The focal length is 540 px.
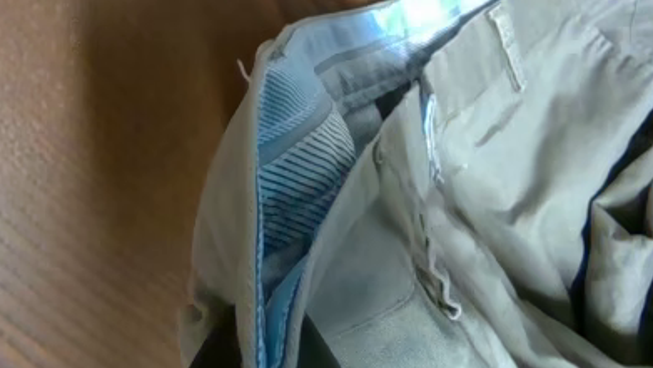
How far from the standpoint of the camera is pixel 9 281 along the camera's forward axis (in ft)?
0.636

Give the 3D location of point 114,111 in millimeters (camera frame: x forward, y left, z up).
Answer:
(202, 83, 28)

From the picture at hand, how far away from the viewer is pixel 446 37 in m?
0.286

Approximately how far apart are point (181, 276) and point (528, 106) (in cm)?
22.8

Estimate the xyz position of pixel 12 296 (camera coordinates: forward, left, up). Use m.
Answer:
(0.196, 0.118, -0.043)

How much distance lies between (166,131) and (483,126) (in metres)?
0.187

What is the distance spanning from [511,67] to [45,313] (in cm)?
27.1

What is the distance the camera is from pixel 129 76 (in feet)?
0.665

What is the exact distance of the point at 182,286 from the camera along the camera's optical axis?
233mm

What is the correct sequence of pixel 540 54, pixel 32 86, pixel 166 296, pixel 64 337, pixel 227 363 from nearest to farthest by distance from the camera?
pixel 227 363 → pixel 32 86 → pixel 64 337 → pixel 166 296 → pixel 540 54

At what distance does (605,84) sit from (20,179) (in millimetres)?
347

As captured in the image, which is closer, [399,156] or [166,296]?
[166,296]

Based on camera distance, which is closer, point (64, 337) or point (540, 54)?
point (64, 337)

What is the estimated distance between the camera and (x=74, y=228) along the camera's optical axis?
20.3 cm

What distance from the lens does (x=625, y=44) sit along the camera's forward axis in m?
0.370

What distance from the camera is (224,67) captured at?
22.3cm

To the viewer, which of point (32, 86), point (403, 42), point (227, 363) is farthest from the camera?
point (403, 42)

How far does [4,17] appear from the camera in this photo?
0.175 meters

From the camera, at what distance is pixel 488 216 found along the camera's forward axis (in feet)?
1.100

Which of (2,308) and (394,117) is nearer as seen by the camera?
(2,308)

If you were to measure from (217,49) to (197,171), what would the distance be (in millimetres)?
52

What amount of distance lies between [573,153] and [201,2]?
257mm

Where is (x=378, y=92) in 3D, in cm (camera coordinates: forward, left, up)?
(27.2, -2.5, 4.6)
